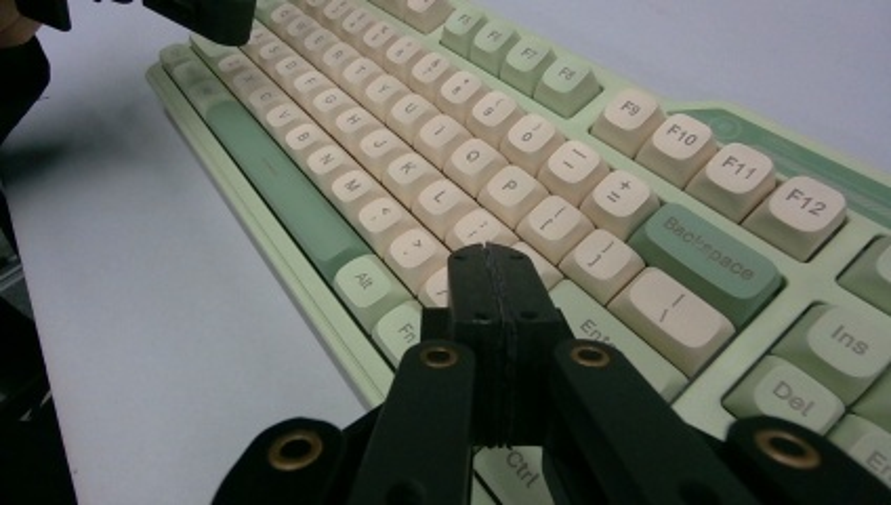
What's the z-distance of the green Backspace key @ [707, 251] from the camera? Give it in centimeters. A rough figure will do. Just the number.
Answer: 12
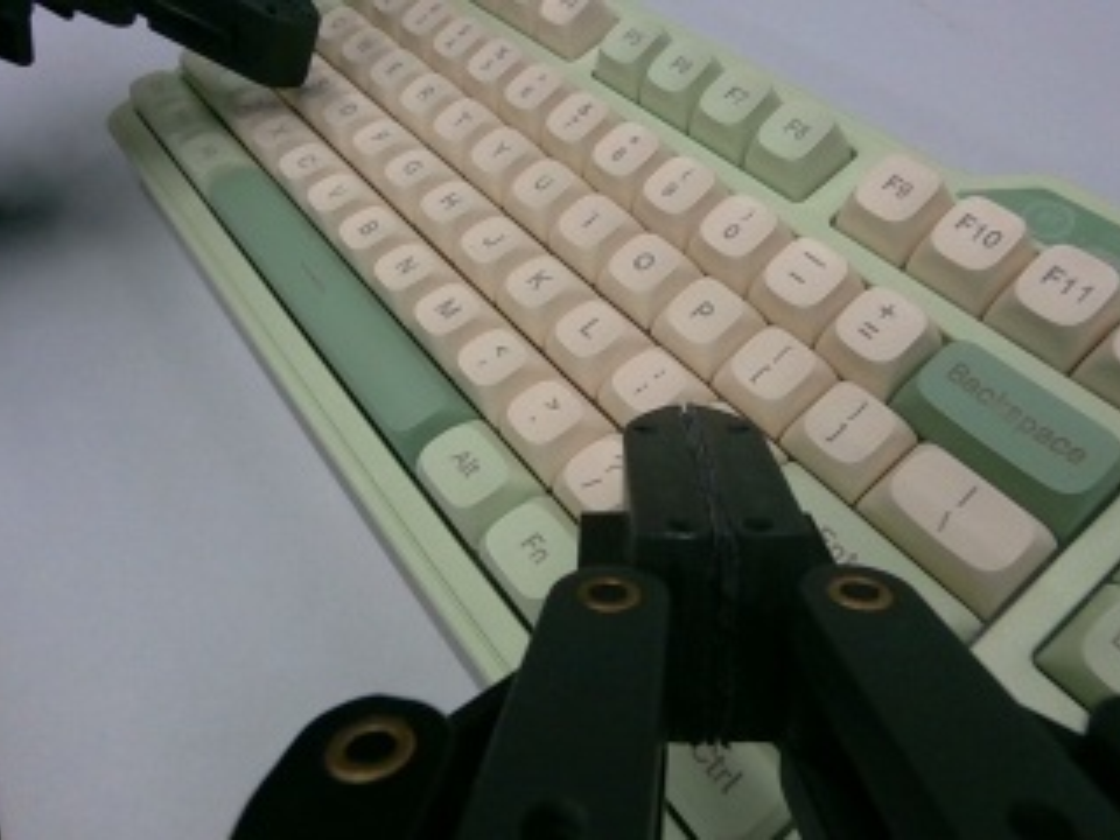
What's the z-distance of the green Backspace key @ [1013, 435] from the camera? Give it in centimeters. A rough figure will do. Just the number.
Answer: 13
